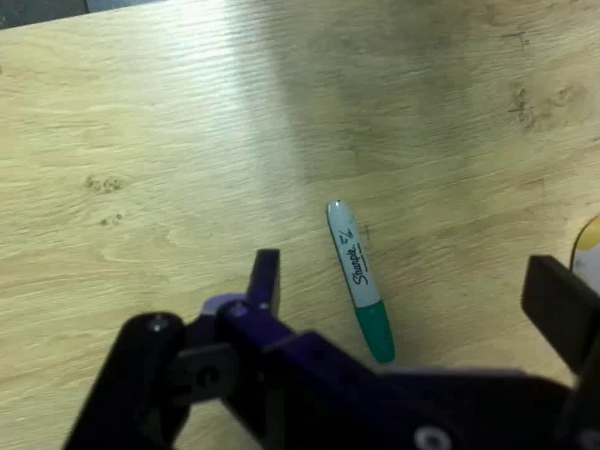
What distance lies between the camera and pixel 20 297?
0.34 m

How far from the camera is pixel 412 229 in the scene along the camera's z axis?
36.7cm

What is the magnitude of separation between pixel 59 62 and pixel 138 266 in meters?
0.15

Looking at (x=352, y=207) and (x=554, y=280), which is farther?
(x=352, y=207)

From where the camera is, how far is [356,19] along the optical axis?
0.34m

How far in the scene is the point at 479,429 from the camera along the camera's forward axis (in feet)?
0.26

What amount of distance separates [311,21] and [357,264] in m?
0.18

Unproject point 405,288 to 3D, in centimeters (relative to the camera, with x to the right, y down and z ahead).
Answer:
(8.6, 5.2, 37.2)

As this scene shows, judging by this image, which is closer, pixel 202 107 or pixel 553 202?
pixel 202 107

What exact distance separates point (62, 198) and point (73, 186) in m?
0.01

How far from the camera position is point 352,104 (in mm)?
349

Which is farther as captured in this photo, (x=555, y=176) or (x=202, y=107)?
(x=555, y=176)

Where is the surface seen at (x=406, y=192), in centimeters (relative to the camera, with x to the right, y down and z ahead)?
(8.5, -2.6, 36.2)

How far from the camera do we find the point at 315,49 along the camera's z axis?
1.120ft

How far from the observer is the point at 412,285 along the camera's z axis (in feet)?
1.22

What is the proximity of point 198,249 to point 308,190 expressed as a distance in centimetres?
9.5

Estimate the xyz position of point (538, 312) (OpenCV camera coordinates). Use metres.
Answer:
(0.078, 0.029, 0.148)

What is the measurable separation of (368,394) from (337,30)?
31.5cm

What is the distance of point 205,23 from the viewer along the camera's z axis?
0.33 m

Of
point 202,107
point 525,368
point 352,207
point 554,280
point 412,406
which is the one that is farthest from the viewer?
point 525,368

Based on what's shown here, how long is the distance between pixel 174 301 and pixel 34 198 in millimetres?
123

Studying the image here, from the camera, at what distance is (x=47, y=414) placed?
0.35m

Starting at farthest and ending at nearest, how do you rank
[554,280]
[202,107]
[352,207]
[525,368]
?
[525,368] > [352,207] > [202,107] > [554,280]
